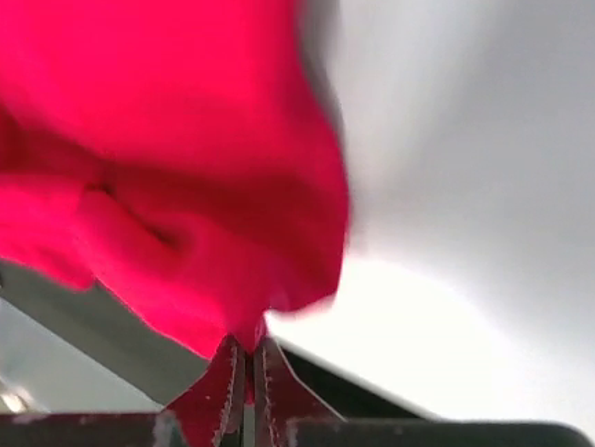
**Checking: how far is the surface at (x=274, y=68) from the surface at (x=530, y=386)? Answer in a sentence.**
The distance of the surface at (x=274, y=68) from the surface at (x=530, y=386) is about 14.3 cm.

**Q: distance between the surface at (x=581, y=203) and the surface at (x=393, y=75)? Answer in a sentence.**
A straight line from the surface at (x=581, y=203) to the surface at (x=393, y=75) would be 5.8 cm long.

**Guess how far the surface at (x=393, y=75) is from the lens. Answer in a sentence.**
The distance between the lens and the surface at (x=393, y=75) is 14.6 cm.

**What depth does the camera see the surface at (x=581, y=203) at? Use a full sentence.**
The distance from the camera to the surface at (x=581, y=203) comes out to 14.0 cm.

**Estimate depth: the surface at (x=530, y=386). Answer in a sentence.**
Relative to the camera, the surface at (x=530, y=386) sits at a depth of 19.5 cm.

**Which object has the greater depth, the surface at (x=222, y=29) or the surface at (x=280, y=225)? Answer in a sentence.**
Of the surface at (x=222, y=29) and the surface at (x=280, y=225), the one farther from the camera is the surface at (x=280, y=225).

**I wonder if the surface at (x=274, y=68) is further away from the camera than the surface at (x=43, y=101).**
no

